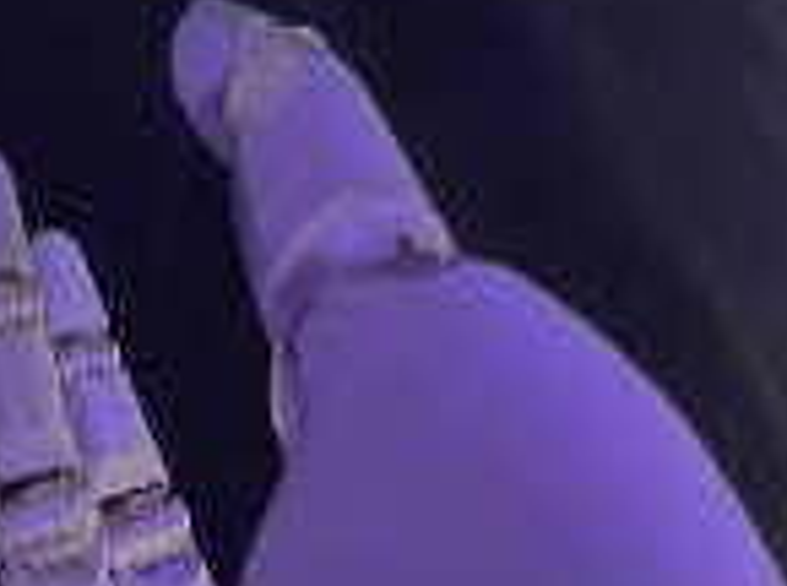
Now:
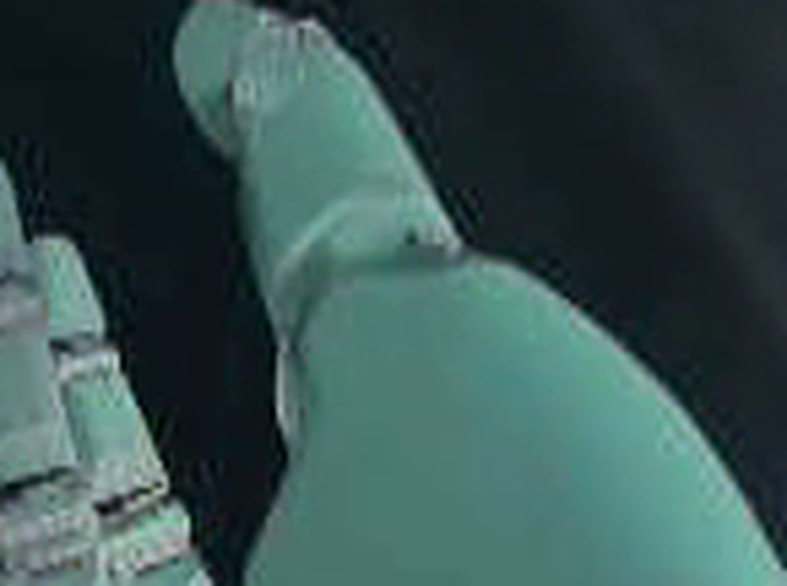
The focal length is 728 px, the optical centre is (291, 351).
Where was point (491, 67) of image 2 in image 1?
[427, 68]
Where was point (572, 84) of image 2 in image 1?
[512, 86]
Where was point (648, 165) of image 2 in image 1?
[589, 168]
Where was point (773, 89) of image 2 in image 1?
[720, 93]
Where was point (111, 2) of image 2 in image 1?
[36, 0]
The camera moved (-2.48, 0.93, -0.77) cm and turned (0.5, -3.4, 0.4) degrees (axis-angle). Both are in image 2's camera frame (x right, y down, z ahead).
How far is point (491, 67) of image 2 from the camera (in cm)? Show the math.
In image 1: (427, 68)
Lens distortion: too large to triangulate
Estimated depth ≈ 66.7 cm
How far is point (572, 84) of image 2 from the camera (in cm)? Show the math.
In image 1: (512, 86)
Lens distortion: too large to triangulate
Estimated depth ≈ 70.8 cm
